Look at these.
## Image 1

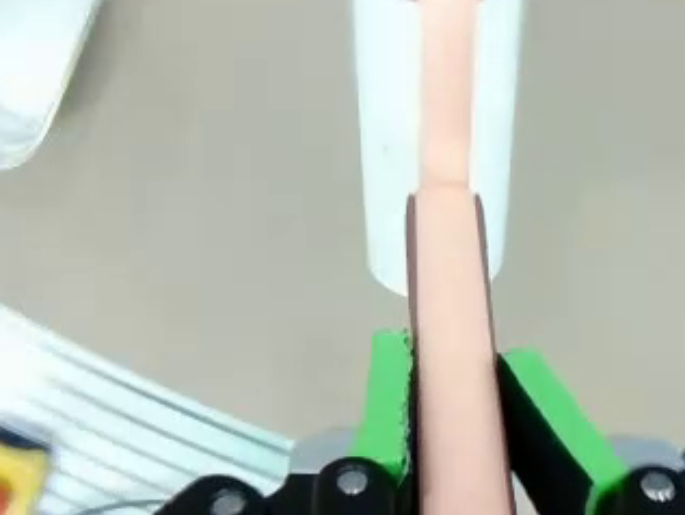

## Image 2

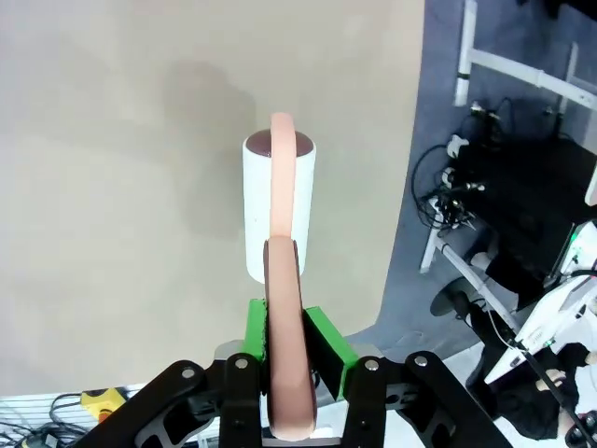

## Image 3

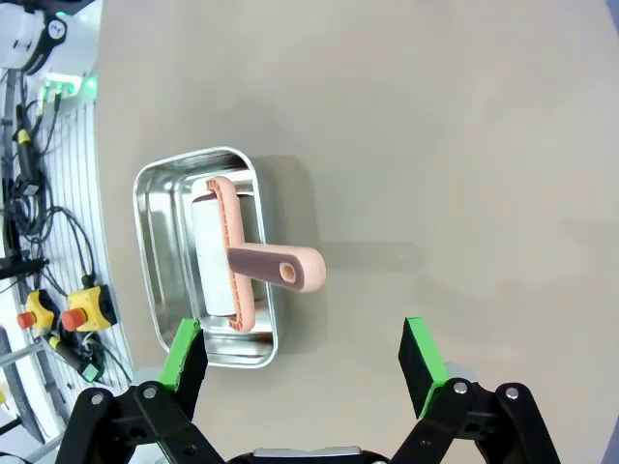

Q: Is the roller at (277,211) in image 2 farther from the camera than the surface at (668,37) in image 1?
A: no
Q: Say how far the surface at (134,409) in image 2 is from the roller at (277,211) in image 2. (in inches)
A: 4.6 in
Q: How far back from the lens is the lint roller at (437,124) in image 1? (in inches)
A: 6.7 in
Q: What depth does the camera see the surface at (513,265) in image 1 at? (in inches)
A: 20.0 in
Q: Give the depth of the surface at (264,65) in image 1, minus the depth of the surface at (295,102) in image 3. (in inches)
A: 6.5 in
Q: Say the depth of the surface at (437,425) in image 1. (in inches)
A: 5.2 in
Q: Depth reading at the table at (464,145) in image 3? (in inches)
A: 10.3 in
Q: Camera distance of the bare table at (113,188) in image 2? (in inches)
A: 9.0 in
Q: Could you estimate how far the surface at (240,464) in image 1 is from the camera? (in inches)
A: 27.6 in
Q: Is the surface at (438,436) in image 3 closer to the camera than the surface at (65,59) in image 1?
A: yes
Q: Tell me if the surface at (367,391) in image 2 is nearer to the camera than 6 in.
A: yes
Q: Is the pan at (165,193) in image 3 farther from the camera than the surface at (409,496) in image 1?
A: yes
